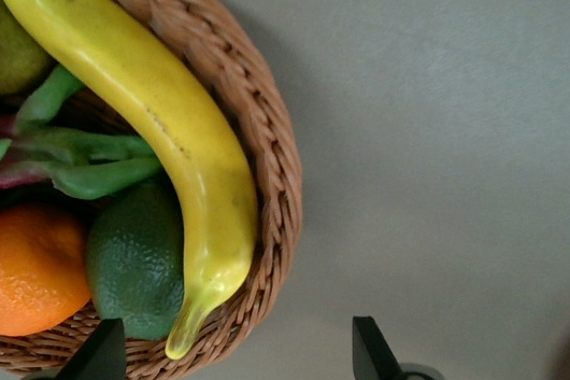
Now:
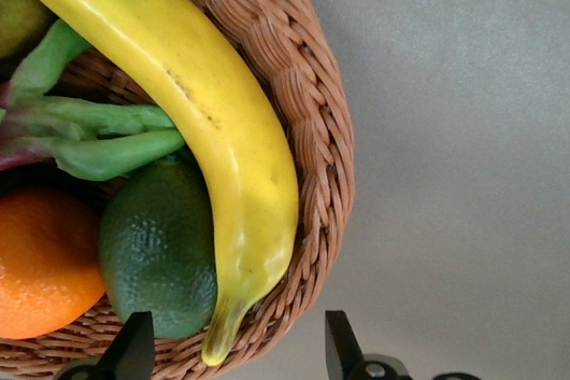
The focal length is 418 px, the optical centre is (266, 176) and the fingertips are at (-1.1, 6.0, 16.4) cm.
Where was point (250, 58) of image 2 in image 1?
[220, 99]
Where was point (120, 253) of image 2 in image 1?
[103, 262]
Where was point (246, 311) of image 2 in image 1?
[206, 315]
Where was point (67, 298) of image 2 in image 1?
[56, 300]
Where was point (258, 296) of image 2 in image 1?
[217, 302]
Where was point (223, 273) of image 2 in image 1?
[188, 282]
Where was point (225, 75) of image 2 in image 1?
[196, 114]
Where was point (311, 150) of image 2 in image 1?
[266, 178]
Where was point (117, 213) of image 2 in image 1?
[102, 228]
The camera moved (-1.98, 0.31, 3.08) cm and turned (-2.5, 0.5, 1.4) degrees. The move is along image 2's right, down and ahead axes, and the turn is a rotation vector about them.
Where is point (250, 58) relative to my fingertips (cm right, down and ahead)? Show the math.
Match in image 1: (220, 99)
Lens distortion: small
Without the rotation = (220, 99) rotated by (2.5, -0.5, -1.4) degrees = (214, 81)
Parallax in x = 214 - 250 = -36 px
Pixels from centre = 214 - 266 = -52 px
Depth = (focal length * move right - pixels from centre * move ahead) / parallax = (418 * (-1.98) - (-52) * 3.08) / (-36) = (-827.64 - (-160.16)) / (-36) = -667.48 / (-36) = 18.5 cm
Right of the camera = (x - centre x) * depth / focal length = (250 - 266) * 18.5 / 418 = -0.7 cm
Down from the camera = (y - centre y) * depth / focal length = (58 - 176) * 18.5 / 418 = -5.2 cm
From the fingertips = (right, down, depth) - fingertips = (-0.7, -5.2, 18.5) - (-1.1, 6.0, 16.4) = (0.4, -11.2, 2.1) cm
Would closing now pinch that exact spot? no
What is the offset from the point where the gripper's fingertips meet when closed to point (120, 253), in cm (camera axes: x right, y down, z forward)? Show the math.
Match in image 1: (103, 262)
Lens distortion: small
Without the rotation = (103, 262) rotated by (2.5, -0.5, -1.4) degrees = (102, 247)
Parallax in x = 102 - 120 = -18 px
Pixels from centre = 102 - 266 = -164 px
Depth = (focal length * move right - pixels from centre * move ahead) / parallax = (418 * (-1.98) - (-164) * 3.08) / (-18) = (-827.64 - (-505.12)) / (-18) = -322.52 / (-18) = 17.9 cm
Right of the camera = (x - centre x) * depth / focal length = (120 - 266) * 17.9 / 418 = -6.3 cm
Down from the camera = (y - centre y) * depth / focal length = (253 - 176) * 17.9 / 418 = 3.3 cm
From the fingertips = (right, down, depth) - fingertips = (-6.3, 3.3, 17.9) - (-1.1, 6.0, 16.4) = (-5.2, -2.7, 1.5) cm
Would closing now pinch that exact spot? no
